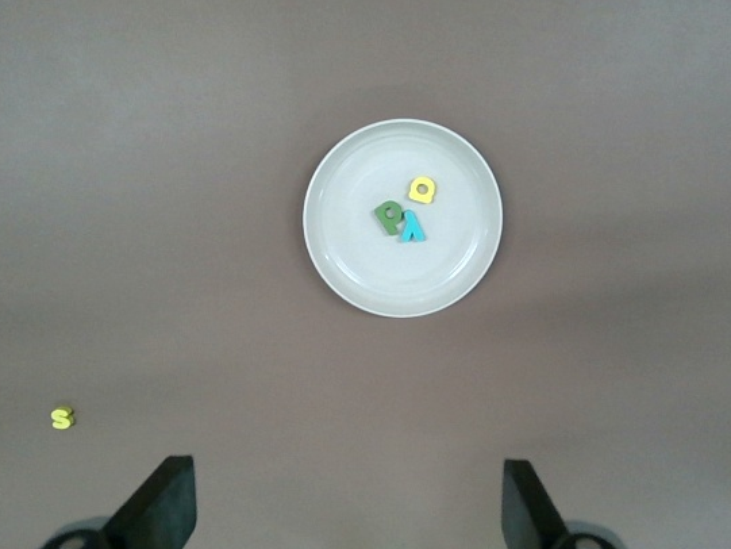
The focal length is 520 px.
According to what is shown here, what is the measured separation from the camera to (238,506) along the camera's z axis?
635 millimetres

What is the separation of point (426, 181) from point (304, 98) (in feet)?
0.48

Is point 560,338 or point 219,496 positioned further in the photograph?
point 219,496

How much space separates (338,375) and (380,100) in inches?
11.68

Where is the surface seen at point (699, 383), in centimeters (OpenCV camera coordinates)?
(38.5, 12.5, 58.0)

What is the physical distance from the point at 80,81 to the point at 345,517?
1.832ft

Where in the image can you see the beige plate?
[345, 272]

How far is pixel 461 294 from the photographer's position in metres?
0.54

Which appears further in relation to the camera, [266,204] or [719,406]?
[719,406]

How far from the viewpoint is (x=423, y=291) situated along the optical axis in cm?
55.3

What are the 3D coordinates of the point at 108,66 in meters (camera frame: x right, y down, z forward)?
(-0.248, -0.200, 0.515)

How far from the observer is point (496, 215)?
521 millimetres

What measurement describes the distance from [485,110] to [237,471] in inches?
19.37

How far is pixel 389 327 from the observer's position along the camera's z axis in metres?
0.57

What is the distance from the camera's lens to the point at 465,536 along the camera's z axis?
2.095 feet

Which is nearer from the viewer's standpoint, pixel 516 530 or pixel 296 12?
pixel 516 530

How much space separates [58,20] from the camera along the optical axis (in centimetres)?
50.6

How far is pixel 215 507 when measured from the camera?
0.64m
